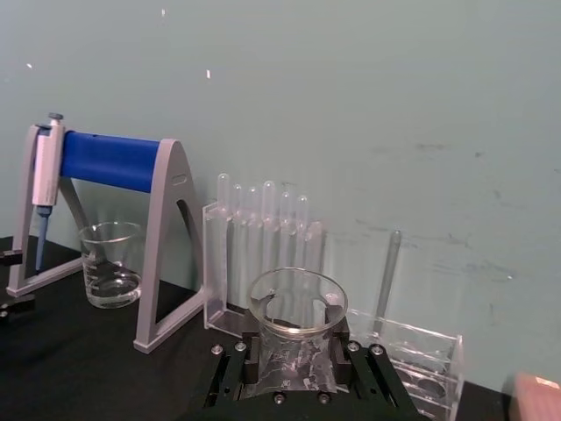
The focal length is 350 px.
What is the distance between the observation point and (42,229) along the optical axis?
508 millimetres

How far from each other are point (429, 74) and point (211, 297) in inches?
15.67

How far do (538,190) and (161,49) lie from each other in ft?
1.686

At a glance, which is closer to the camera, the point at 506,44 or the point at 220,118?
the point at 506,44

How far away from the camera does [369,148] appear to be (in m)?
0.408

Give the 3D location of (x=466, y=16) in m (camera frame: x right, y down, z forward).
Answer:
(0.185, -0.191, 0.335)

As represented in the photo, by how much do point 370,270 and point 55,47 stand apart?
0.653 m

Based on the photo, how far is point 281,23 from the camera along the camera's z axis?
1.372 ft

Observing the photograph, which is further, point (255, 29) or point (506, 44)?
point (255, 29)

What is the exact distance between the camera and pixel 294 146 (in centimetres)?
45.1

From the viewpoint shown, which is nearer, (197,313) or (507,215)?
(507,215)

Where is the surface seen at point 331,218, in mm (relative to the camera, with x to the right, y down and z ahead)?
(70, 11, 453)

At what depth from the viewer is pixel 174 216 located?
1.857 ft

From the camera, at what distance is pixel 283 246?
1.590ft

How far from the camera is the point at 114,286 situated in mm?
536

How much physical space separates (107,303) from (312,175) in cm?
37.4

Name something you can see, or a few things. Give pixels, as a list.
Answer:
- flask [297,303]

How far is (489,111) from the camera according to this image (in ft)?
1.137
